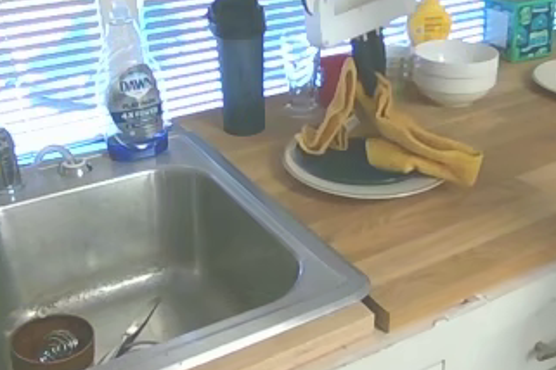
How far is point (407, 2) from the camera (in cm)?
100.5
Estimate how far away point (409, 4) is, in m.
1.007
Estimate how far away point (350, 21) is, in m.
0.938
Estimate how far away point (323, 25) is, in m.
0.908
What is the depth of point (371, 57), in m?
0.986
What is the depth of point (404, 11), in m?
1.003
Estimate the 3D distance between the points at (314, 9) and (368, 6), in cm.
9.1
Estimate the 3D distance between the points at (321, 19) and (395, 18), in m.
0.146
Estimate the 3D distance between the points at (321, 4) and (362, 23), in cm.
8.2
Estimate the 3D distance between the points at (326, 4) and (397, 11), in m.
0.141
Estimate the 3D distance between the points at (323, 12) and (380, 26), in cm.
11.4
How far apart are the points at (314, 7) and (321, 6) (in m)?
0.011
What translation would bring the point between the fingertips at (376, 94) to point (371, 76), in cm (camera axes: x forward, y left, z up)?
-2.5, 1.1, 2.3
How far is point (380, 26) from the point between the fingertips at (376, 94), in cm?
10.2
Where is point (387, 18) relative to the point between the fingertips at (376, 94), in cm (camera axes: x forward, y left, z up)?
-3.8, -0.9, 10.6
